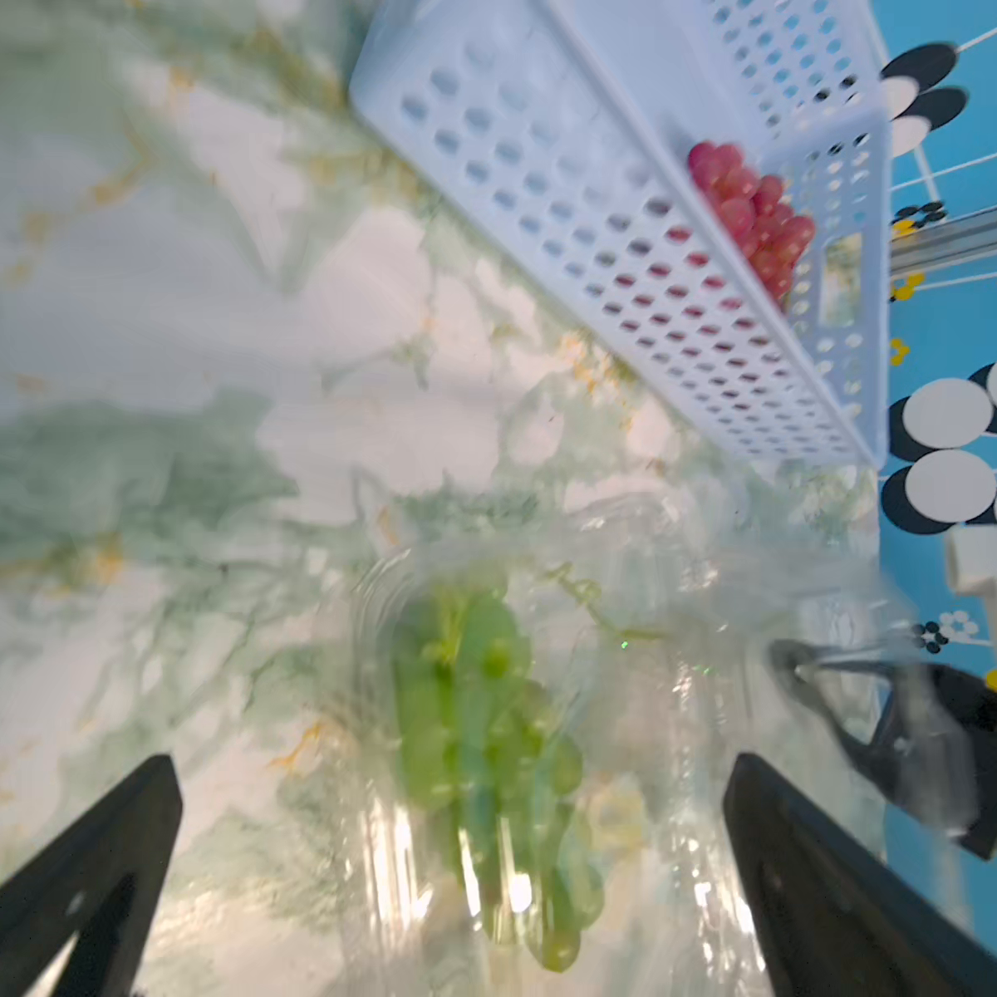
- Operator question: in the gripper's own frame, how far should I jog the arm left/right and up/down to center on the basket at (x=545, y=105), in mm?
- You'd move 30 mm right and 103 mm up.
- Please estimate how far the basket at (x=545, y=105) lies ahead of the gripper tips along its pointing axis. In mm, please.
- The basket at (x=545, y=105) is 128 mm ahead.
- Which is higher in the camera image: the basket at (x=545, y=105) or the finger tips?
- The basket at (x=545, y=105) is higher in the camera image.
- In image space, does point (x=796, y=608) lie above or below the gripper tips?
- In the photo, point (x=796, y=608) is above the gripper tips.
